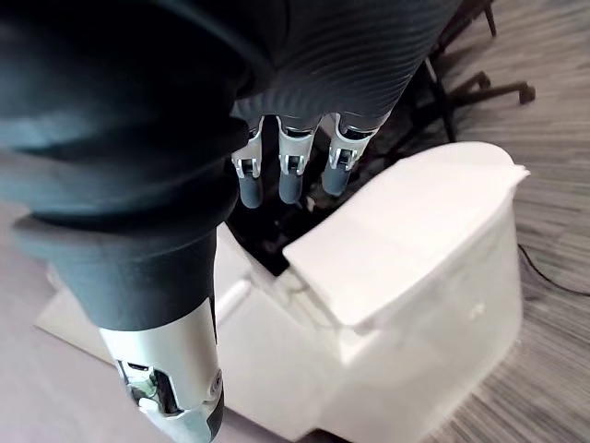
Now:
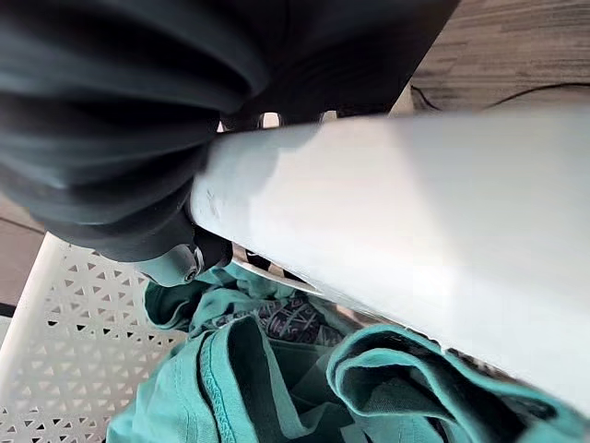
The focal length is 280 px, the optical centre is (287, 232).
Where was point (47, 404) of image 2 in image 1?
out of view
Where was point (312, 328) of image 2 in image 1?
out of view
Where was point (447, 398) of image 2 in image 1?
out of view
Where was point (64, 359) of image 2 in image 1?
out of view
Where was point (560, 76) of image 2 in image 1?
out of view
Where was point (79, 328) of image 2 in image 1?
out of view
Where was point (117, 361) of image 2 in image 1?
out of view
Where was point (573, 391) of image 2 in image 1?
out of view
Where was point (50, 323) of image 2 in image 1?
out of view
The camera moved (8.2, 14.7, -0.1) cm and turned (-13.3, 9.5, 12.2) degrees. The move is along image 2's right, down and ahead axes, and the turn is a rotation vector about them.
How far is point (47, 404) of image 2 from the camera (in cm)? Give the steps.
Same point in image 1: out of view, so can't triangulate
Depth by eye ≈ 18.6 cm
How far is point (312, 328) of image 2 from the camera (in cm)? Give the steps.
Same point in image 1: out of view, so can't triangulate
Depth by eye ≈ 19.7 cm
